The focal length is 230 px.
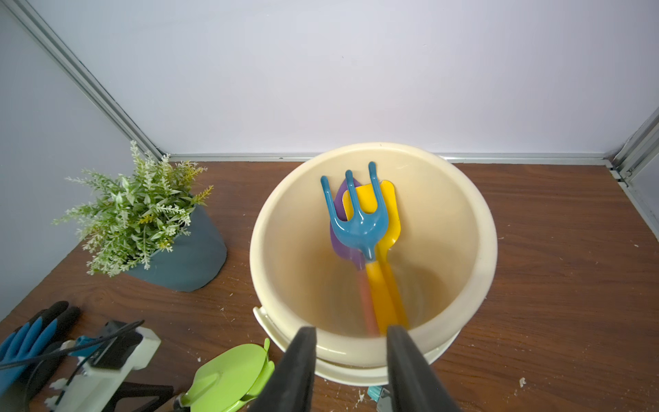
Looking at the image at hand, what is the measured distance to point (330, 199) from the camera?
29.1cm

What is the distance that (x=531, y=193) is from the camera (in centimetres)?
43.4

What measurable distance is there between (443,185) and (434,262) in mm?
87

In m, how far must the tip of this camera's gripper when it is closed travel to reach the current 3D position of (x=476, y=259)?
0.134

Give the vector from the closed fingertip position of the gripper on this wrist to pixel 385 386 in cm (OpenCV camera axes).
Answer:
(5.6, 15.8, 19.1)

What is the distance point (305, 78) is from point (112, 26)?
0.399 m

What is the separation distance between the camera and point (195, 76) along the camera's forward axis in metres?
0.505

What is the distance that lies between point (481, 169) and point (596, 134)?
0.677 feet

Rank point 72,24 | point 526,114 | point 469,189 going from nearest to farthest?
point 469,189
point 526,114
point 72,24

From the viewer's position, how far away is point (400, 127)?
503 millimetres

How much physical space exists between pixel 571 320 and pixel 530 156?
322mm

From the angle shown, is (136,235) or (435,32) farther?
(435,32)

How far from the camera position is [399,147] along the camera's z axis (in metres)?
0.266

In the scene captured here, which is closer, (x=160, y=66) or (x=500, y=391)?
(x=500, y=391)

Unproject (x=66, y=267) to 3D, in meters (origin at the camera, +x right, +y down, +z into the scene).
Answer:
(-0.611, 0.126, 0.513)

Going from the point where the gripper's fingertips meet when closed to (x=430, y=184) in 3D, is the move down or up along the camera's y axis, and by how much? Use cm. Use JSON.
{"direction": "up", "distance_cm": 7.3}

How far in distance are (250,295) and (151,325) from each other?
17.3cm

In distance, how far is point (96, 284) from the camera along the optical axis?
46.6 cm

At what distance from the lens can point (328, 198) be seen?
11.43 inches

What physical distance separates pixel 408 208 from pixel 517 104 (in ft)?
1.109

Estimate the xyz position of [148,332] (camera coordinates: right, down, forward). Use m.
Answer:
(-0.216, 0.131, 0.258)

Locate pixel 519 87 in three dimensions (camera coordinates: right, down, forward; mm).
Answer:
(320, -199, 411)

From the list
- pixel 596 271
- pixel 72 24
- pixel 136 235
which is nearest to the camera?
pixel 136 235

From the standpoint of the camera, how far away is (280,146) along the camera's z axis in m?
0.596

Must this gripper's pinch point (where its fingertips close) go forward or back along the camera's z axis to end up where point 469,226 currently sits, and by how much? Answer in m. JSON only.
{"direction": "forward", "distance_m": 0.109}

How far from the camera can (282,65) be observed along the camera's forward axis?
1.494 feet

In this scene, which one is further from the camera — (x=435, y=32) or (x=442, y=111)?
(x=442, y=111)
